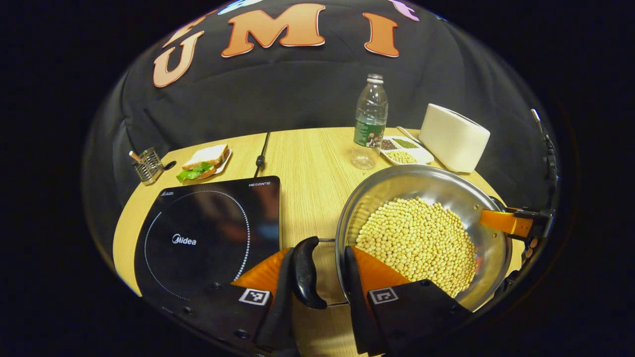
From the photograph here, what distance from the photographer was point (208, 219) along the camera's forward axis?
0.171m

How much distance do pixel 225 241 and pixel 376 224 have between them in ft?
0.632

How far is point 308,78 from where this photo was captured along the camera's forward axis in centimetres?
43.5

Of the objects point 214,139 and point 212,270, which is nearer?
point 212,270

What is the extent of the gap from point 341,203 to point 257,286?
21.3cm

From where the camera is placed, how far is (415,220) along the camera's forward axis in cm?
20.1

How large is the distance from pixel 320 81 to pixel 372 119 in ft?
1.095

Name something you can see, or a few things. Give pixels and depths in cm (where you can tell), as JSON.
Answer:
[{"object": "black induction cooktop", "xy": [208, 233], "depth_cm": 15.4}, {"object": "white toaster", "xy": [454, 136]}, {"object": "black cable", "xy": [260, 163]}, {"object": "plate", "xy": [225, 160], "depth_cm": 36.5}, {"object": "water bottle", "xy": [369, 124]}, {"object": "wire holder", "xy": [147, 166]}]

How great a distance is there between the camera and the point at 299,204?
0.263m

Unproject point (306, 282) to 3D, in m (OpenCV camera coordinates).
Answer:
(-0.007, 0.087, 0.095)

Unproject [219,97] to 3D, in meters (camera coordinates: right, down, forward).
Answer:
(-0.364, -0.348, 0.435)

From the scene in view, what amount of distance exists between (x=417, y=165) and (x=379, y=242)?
0.147m

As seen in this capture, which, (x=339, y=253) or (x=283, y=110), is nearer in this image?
(x=339, y=253)

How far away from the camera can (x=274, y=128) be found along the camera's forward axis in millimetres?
579

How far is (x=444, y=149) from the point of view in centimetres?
32.4

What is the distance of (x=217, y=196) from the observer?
207 mm

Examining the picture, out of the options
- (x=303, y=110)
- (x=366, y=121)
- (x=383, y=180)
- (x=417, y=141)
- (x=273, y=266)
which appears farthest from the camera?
(x=303, y=110)

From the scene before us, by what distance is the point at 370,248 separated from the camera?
17.0cm
